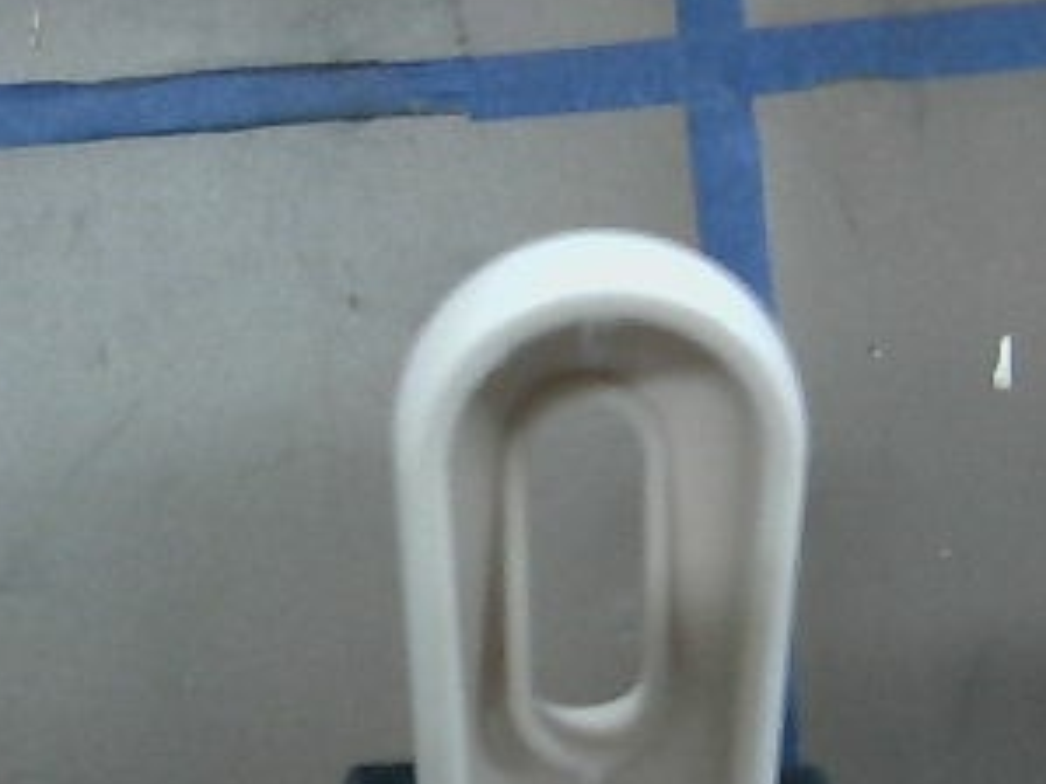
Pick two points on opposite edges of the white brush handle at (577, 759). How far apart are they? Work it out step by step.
Physical size ~ 3.0 cm
Edges: (418, 759), (774, 759)
Size in pixels = 774 - 418 = 356 px
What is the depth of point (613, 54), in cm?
24.7
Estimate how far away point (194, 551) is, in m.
0.254
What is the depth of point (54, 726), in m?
0.256
